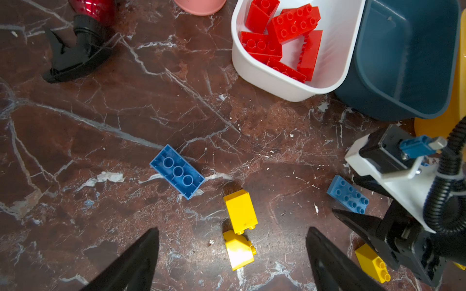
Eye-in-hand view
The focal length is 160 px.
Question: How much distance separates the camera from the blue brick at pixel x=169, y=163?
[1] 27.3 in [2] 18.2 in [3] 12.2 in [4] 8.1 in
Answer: [4] 8.1 in

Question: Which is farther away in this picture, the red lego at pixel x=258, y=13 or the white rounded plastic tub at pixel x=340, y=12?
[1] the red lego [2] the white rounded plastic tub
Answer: [2] the white rounded plastic tub

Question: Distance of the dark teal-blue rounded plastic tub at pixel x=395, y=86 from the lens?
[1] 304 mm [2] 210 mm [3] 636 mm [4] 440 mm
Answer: [1] 304 mm

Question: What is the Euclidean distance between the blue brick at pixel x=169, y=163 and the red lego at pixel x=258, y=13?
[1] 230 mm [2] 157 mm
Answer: [1] 230 mm

